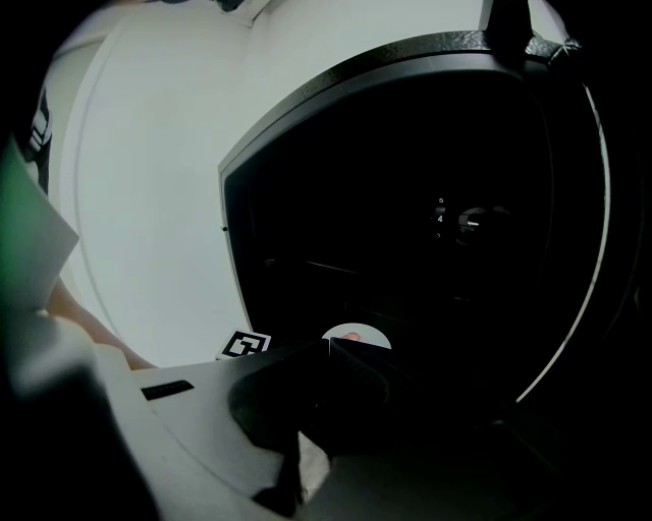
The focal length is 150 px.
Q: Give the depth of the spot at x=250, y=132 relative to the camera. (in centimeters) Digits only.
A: 12.4
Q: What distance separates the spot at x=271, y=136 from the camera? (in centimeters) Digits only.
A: 10.7
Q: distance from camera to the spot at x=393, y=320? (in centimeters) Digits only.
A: 39.8
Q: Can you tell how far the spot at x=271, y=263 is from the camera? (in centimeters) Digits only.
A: 27.8
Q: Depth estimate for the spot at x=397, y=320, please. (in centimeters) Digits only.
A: 39.1
